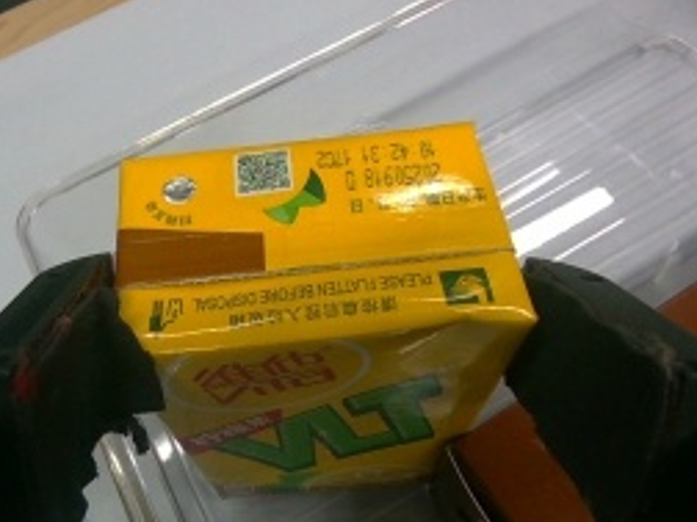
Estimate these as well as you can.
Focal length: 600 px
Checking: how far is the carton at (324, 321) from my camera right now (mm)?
97
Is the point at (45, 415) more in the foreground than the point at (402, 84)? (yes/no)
Yes.
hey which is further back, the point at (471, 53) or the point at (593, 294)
point at (471, 53)
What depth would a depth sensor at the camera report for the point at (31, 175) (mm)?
259
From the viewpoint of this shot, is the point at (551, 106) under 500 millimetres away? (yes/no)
Yes.
